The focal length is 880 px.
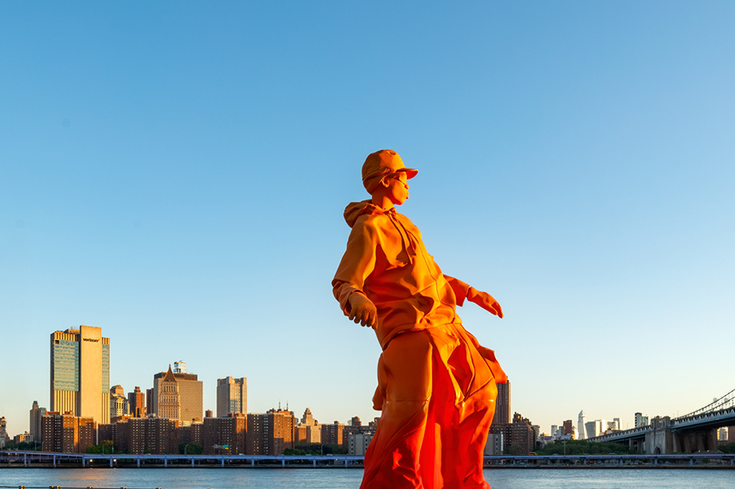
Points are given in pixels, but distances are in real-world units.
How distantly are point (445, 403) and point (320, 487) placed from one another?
192 feet

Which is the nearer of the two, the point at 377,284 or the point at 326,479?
the point at 377,284

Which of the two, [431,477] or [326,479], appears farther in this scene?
[326,479]

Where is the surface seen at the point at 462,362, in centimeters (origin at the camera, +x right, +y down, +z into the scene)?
(99, 122, 900)

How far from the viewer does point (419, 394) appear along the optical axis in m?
8.55

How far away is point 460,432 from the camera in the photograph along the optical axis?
8861 millimetres

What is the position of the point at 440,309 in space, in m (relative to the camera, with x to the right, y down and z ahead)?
(0.77, 0.68, 9.08)

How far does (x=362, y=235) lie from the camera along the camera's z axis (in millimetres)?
8973

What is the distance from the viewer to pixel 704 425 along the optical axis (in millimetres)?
77731

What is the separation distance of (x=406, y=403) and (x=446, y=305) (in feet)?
4.06

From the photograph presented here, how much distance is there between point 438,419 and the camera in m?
8.88

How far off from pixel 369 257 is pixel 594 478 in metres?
71.3

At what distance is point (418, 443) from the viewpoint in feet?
28.1

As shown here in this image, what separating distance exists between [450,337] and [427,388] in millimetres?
674

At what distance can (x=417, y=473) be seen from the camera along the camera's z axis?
339 inches

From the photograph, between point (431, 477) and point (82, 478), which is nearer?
point (431, 477)

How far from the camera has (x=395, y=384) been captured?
8.69 metres

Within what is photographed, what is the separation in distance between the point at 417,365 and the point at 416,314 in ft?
1.71

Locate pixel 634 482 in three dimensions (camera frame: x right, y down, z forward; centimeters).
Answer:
(2107, 1881, 6803)

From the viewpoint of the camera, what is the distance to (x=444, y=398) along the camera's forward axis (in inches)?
348

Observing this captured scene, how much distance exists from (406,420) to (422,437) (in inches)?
10.7
